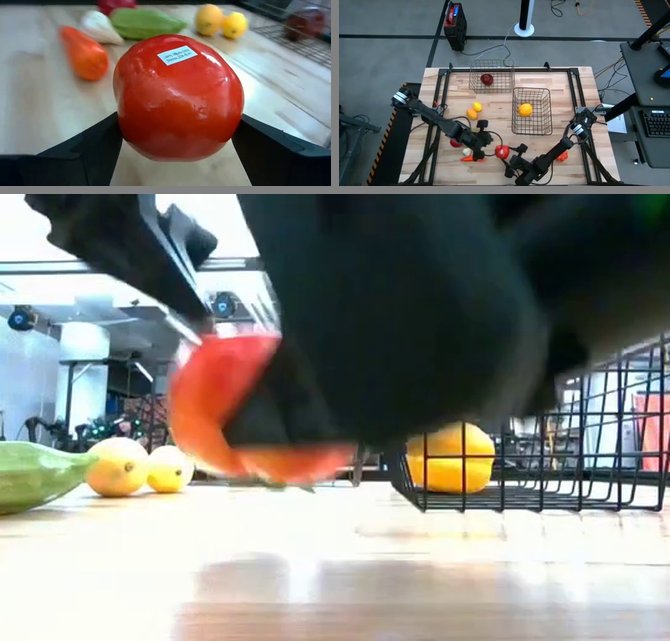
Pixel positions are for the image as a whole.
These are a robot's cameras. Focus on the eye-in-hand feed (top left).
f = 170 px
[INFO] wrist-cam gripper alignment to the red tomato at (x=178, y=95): Left: 5 millimeters, then up: 27 millimeters.
